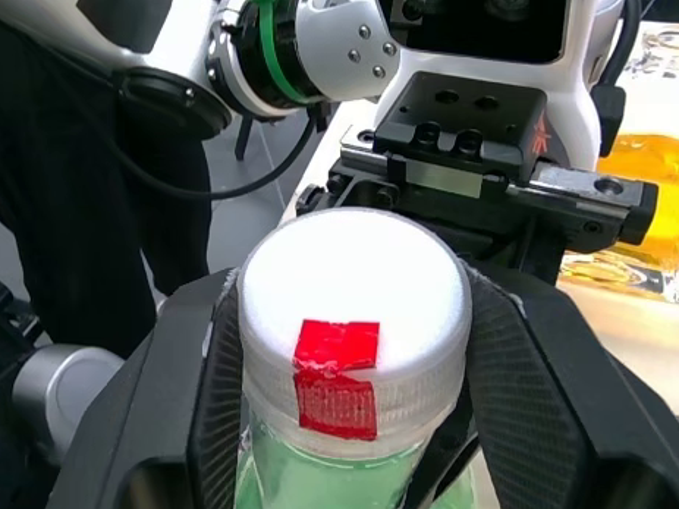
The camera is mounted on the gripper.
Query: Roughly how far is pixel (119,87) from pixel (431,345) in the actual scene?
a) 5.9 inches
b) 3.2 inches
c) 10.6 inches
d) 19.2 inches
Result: c) 10.6 inches
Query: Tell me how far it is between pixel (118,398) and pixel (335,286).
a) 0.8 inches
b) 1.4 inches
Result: b) 1.4 inches
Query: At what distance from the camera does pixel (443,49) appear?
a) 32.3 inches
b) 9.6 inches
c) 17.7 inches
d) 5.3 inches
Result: d) 5.3 inches
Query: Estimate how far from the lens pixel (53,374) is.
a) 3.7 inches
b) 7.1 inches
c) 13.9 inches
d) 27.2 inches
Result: c) 13.9 inches
